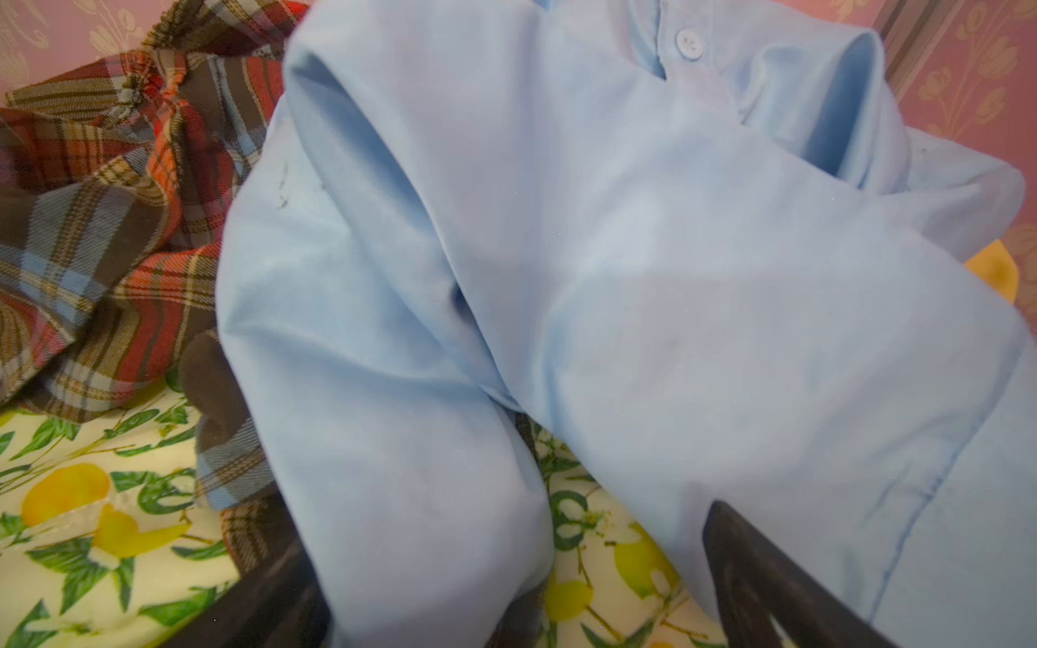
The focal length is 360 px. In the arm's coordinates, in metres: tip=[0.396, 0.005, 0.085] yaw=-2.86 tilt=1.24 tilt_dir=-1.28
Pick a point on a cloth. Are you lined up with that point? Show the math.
Cloth: at (603, 233)
Where the gripper would land if lowered straight down: (517, 526)
Gap right in the image ≈ 0.029 m
Gap up in the image ≈ 0.067 m
Image right, in the arm's axes = (cos(yaw), sin(yaw)) = (cos(-2.86), sin(-2.86)) = (-0.961, -0.278)
Image up, in the arm's axes = (-sin(yaw), cos(yaw)) = (0.278, -0.961)
Move = gap right × image right + gap up × image up = 0.029 × (-0.961, -0.278) + 0.067 × (0.278, -0.961) = (-0.009, -0.072) m
Target = tip + move = (0.396, 0.005) + (-0.009, -0.072) = (0.387, -0.067) m
Distance to move = √((-0.009)² + (-0.072)²) = 0.073 m
Lined up (within 0.02 m)? 0.073 ≥ 0.02, so no
